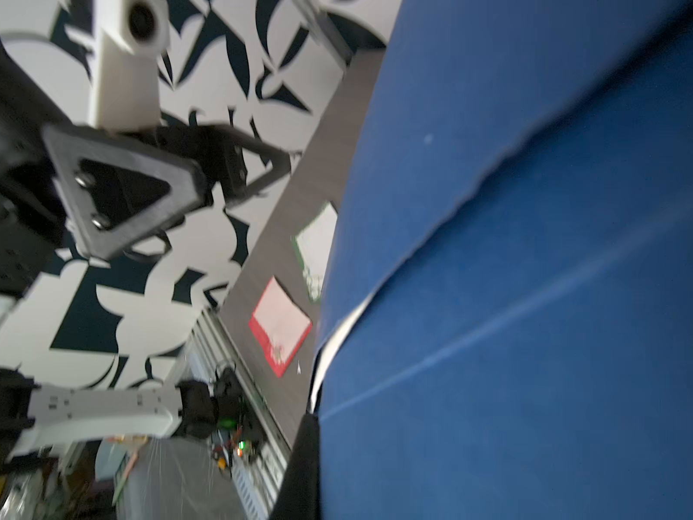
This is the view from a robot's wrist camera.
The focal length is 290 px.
distance camera pixel [229, 280]
(in millimeters)
809
distance camera pixel [31, 443]
(in millimeters)
331
distance camera pixel [9, 161]
(in millimeters)
175
distance camera pixel [168, 340]
(in millimeters)
765
distance camera pixel [5, 145]
(in millimeters)
171
distance camera pixel [297, 58]
(in millimeters)
698
Camera distance of pixel [333, 105] (millimeters)?
712
What's the as-the-crow-flies distance from pixel [31, 443] to pixel [5, 145] (millimeters)?
369
